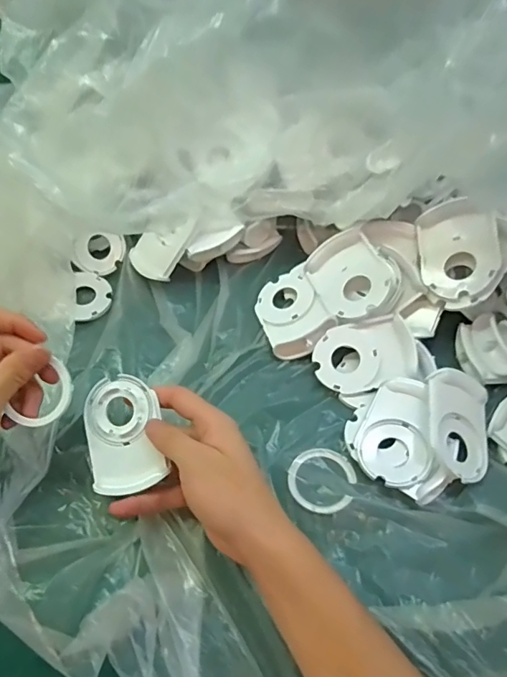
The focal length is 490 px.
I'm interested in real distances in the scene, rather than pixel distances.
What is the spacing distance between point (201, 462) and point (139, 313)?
0.188m

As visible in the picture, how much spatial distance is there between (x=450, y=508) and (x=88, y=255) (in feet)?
1.289

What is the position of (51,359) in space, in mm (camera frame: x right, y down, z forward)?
(-136, 14, 316)

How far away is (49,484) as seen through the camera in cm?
35.9

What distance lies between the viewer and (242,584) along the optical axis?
12.65 inches

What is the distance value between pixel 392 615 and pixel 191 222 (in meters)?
0.358

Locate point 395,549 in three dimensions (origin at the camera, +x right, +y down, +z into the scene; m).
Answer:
(0.098, 0.147, 0.329)

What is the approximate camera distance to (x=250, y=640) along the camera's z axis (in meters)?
0.297

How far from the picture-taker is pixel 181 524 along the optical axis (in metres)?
0.336

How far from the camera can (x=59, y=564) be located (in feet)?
1.051

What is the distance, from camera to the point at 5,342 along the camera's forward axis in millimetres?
318

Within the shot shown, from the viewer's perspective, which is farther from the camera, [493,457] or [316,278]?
[316,278]

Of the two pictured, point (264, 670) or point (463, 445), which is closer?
point (264, 670)

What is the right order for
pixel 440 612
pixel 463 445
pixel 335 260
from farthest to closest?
pixel 335 260 → pixel 463 445 → pixel 440 612

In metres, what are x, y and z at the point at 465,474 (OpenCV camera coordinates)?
(0.154, 0.100, 0.356)

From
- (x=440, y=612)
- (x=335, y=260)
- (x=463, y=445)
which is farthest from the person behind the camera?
(x=335, y=260)

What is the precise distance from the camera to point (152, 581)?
0.976 ft

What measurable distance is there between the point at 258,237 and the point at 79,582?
0.341m

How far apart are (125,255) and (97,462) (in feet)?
0.760

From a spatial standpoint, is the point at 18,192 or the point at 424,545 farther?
the point at 18,192

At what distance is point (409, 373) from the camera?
0.399 meters

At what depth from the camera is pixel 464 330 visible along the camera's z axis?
0.435 meters

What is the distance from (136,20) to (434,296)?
34.6 centimetres
